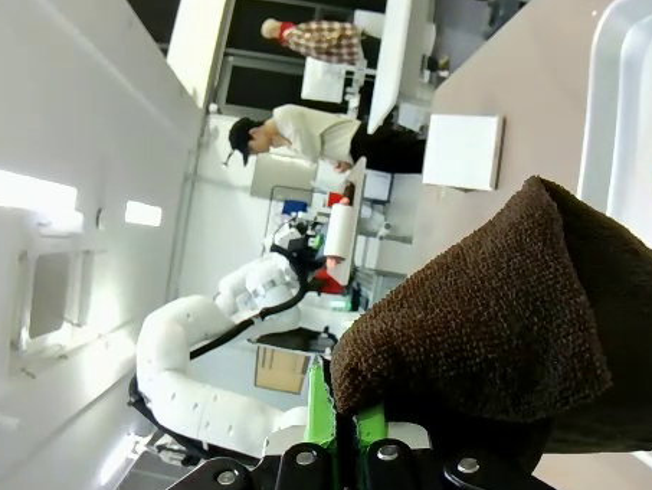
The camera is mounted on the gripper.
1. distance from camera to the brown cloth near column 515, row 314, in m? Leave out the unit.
0.11
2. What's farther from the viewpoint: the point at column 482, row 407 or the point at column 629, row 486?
point at column 629, row 486
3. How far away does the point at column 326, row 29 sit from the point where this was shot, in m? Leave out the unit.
4.21
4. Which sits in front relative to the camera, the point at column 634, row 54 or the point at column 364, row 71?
point at column 634, row 54
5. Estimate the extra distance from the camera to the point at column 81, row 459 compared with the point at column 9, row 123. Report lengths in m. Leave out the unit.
1.36
